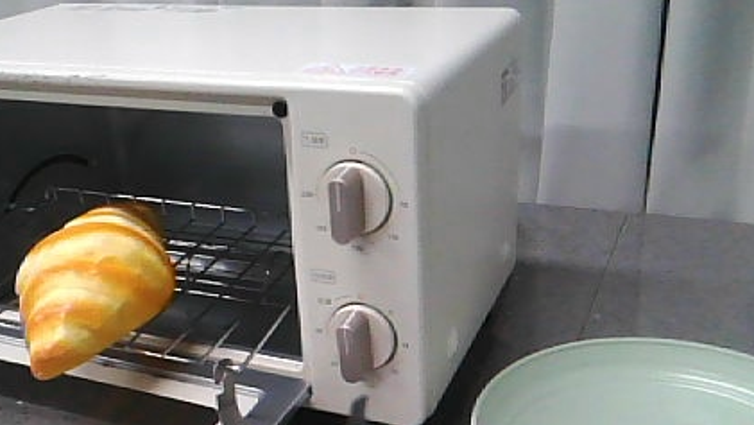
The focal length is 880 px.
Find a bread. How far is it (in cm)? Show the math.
Pixel: (99, 275)
Opposite edges: (23, 325), (162, 238)
Size in pixels = √((162 - 23)² + (325 - 238)²) = 164 px
Physical size ≈ 8.3 cm
Distance = focal length × physical size / size in pixels = 880 × 8.3 / 164 = 44.5 cm
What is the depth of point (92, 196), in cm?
65.0
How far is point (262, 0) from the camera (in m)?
0.826
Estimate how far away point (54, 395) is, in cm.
54.9
